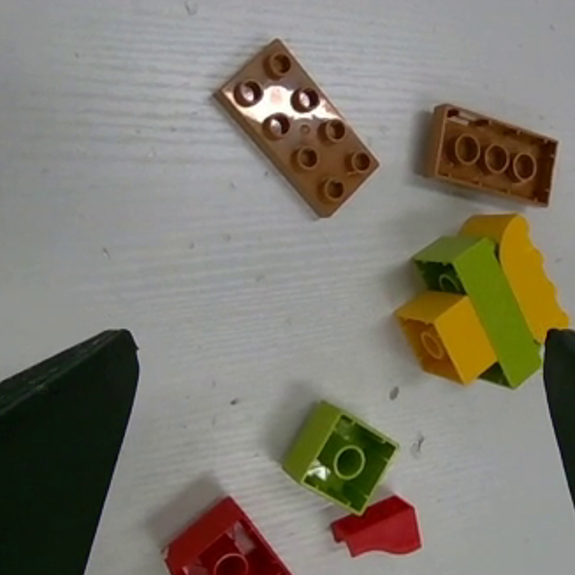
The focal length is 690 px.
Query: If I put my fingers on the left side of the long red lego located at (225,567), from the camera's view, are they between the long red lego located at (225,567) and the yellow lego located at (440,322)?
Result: No
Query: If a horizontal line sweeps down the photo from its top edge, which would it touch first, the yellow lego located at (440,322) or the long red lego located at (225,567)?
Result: The yellow lego
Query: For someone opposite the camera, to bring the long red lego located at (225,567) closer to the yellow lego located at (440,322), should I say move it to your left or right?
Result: Left
